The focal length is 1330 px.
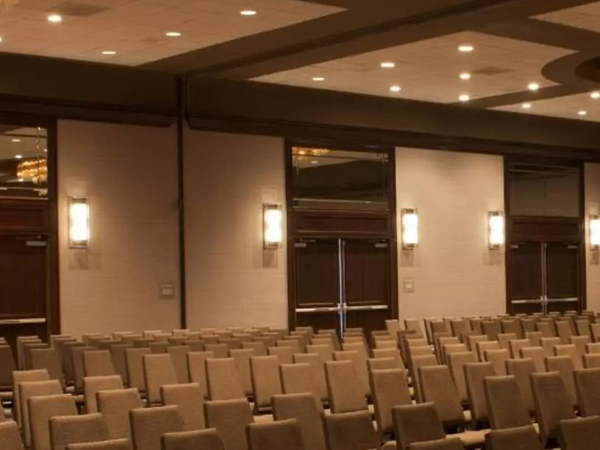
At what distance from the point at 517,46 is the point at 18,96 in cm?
627

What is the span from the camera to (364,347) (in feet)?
42.5

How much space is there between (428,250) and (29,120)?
283 inches

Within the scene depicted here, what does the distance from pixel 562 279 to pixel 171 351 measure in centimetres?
1399

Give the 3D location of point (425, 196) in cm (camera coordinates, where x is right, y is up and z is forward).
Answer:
(206, 47, 2188)

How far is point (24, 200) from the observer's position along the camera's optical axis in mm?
17380

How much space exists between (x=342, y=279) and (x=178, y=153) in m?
3.50

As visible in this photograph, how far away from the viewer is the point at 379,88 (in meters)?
20.2

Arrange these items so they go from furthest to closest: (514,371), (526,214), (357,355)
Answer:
1. (526,214)
2. (357,355)
3. (514,371)

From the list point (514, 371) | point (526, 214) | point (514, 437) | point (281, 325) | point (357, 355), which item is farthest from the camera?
point (526, 214)

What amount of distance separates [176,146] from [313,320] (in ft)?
11.4

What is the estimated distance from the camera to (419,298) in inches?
850

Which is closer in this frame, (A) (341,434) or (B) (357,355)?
(A) (341,434)

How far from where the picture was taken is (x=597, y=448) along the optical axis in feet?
18.1

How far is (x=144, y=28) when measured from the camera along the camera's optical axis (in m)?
15.3

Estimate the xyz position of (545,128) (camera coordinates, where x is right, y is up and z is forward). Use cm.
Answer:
(441, 175, 2377)

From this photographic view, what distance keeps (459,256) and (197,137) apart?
545 centimetres

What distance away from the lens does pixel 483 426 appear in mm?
9179

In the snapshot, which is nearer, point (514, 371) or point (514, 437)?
point (514, 437)

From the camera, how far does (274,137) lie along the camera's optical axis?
20004 mm

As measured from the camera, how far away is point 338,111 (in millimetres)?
20768

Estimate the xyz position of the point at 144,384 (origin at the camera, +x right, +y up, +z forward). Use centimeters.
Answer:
(-124, -129, 1077)

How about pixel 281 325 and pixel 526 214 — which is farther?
pixel 526 214
